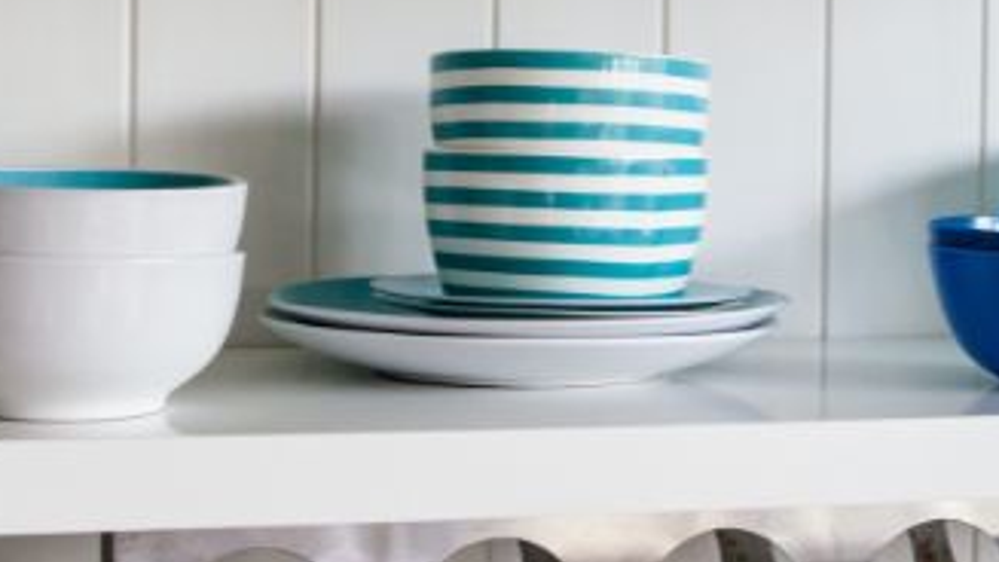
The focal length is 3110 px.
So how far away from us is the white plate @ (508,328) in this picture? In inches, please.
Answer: From where the picture was taken, the white plate @ (508,328) is about 55.1 in away.
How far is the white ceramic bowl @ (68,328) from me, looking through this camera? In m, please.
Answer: The white ceramic bowl @ (68,328) appears at a camera distance of 1.288 m.
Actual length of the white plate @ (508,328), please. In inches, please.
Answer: End to end, the white plate @ (508,328) spans about 9.1 in.
